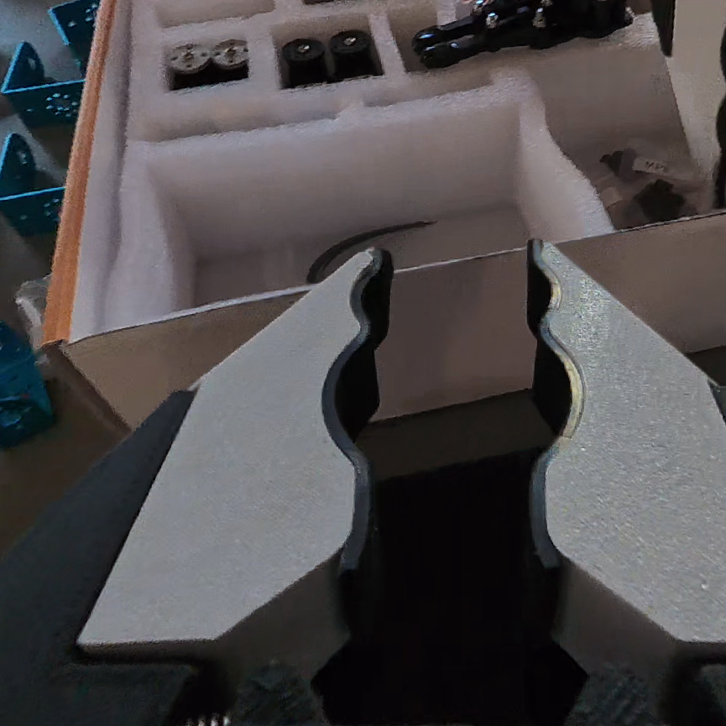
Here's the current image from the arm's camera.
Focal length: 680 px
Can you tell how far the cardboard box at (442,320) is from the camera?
233 mm.
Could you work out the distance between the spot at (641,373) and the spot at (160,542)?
65 mm.
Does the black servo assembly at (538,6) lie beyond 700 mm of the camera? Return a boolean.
False
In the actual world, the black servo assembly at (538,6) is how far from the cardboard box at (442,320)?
175 mm.
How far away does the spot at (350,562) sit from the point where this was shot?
74 mm.
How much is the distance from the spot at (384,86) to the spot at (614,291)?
144 mm.
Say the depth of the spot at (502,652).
209 mm.
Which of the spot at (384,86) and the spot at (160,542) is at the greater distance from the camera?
The spot at (384,86).
